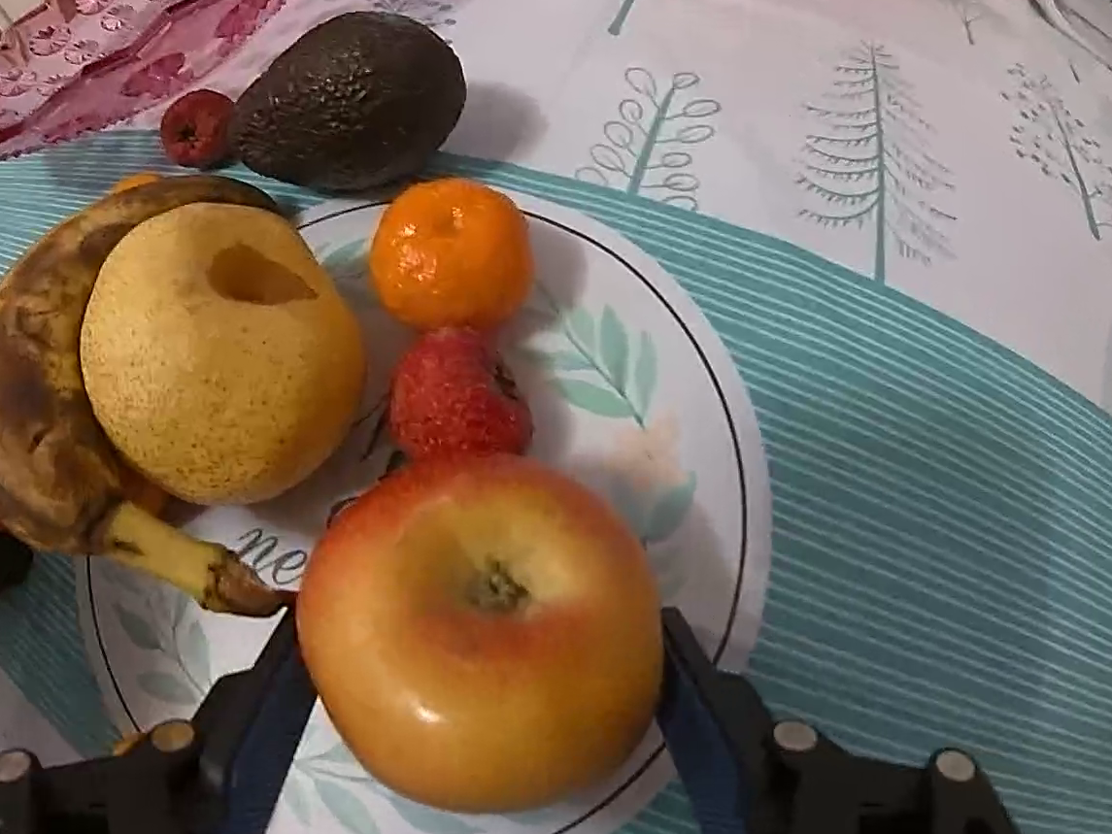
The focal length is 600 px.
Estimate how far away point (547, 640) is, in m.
0.083
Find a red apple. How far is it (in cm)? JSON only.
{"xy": [477, 610], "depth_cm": 8.7}
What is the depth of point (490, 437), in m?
0.123
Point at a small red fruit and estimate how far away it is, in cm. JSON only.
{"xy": [455, 391], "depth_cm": 12.2}
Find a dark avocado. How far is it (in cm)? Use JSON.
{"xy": [363, 97], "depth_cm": 13.7}
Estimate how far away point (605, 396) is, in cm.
14.7
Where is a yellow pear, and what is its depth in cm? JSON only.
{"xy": [223, 360], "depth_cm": 10.2}
